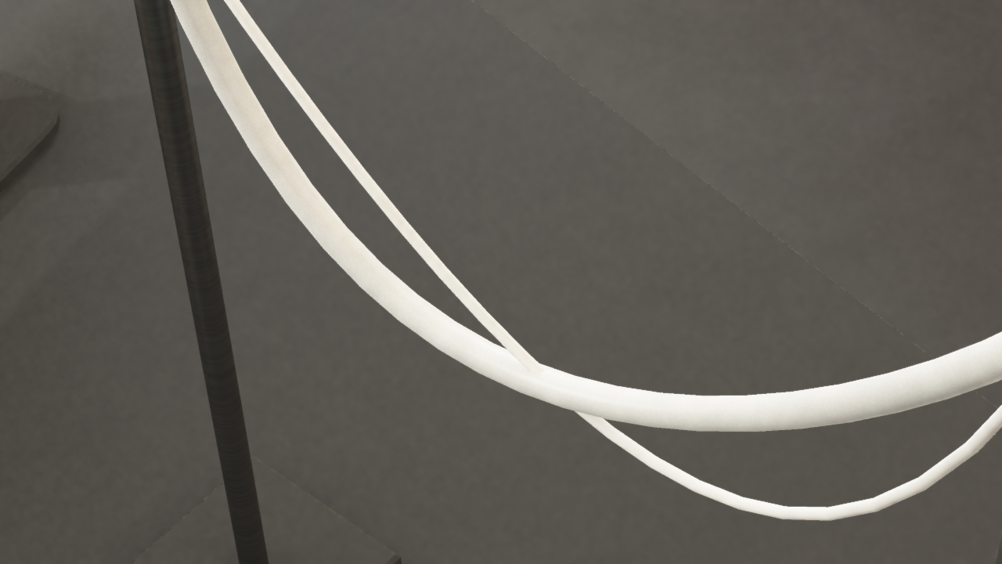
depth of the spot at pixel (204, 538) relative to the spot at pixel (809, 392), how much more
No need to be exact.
approximately 374 millimetres
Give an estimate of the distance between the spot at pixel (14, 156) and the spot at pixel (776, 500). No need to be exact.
approximately 454 millimetres
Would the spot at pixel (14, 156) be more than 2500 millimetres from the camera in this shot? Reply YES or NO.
NO
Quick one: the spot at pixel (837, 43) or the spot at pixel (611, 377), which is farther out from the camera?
the spot at pixel (837, 43)
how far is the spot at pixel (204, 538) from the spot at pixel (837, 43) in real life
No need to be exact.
approximately 1363 millimetres
